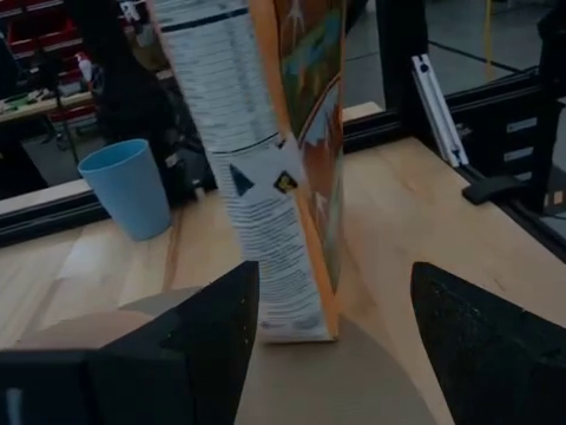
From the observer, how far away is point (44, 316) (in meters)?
0.392

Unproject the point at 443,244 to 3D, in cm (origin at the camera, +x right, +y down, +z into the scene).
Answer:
(14.6, 2.9, 33.5)

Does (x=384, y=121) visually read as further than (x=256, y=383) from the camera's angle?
Yes

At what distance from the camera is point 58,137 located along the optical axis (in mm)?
3824

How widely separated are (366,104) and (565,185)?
1473 millimetres

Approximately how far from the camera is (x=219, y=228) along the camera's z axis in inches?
17.86

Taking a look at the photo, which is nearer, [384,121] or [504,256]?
[504,256]

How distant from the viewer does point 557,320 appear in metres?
0.245

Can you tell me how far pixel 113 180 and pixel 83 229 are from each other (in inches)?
6.23

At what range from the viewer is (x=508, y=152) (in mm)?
545

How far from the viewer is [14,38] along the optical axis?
351.0cm

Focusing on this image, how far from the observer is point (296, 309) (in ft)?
0.813

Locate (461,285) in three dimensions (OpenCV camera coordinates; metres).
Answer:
(0.041, 0.017, 0.085)

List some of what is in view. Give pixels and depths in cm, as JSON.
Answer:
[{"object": "small blue cup", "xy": [130, 190], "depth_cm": 43.4}]

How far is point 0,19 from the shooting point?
3.444m

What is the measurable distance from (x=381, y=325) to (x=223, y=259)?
0.183 m

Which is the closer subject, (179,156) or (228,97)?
(228,97)

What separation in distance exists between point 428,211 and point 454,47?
3.928 metres
